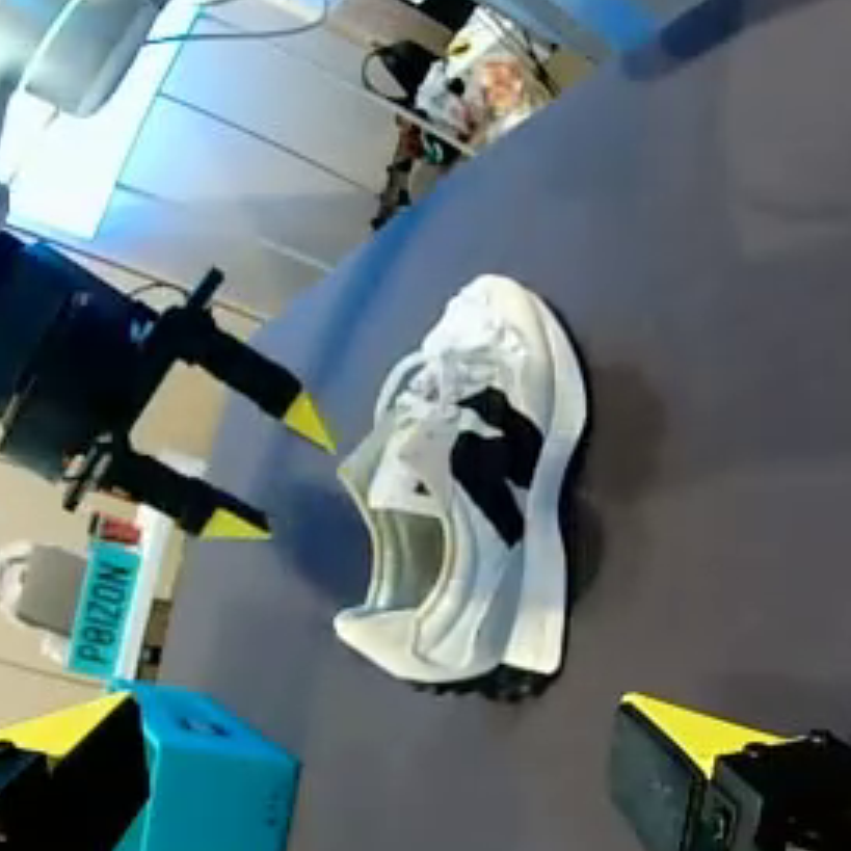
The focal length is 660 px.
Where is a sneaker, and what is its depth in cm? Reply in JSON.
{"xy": [466, 494], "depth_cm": 36.1}
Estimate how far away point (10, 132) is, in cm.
172.2
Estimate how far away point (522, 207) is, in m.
0.548
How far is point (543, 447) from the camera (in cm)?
39.2
